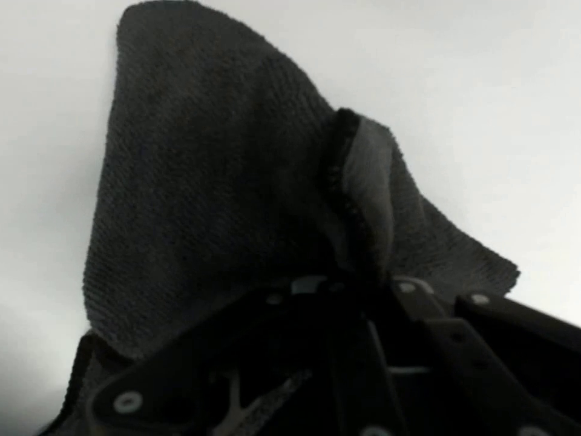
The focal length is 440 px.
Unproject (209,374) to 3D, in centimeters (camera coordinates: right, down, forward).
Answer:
(-1.7, 3.3, 9.4)

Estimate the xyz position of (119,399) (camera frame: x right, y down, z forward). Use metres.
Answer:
(-0.033, 0.035, 0.083)

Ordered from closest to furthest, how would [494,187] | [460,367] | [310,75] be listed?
[460,367], [310,75], [494,187]

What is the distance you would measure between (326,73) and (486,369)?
0.532 ft

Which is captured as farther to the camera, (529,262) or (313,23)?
(529,262)

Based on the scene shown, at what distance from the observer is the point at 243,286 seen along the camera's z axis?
125mm

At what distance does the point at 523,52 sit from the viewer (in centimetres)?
25.0

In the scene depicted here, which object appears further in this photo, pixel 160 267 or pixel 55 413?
pixel 55 413

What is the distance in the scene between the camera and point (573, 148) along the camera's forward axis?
25.3 cm

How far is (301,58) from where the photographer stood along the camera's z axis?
8.39 inches

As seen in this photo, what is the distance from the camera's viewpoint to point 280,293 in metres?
0.122

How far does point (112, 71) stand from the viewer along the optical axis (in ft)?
0.617

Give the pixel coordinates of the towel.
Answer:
[211,157]

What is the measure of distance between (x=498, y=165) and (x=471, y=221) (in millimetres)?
35

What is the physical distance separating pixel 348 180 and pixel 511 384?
5.5 cm

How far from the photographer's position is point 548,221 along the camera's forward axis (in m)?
0.243

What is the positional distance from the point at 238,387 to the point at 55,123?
14.0 centimetres

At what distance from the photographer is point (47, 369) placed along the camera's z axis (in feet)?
0.558
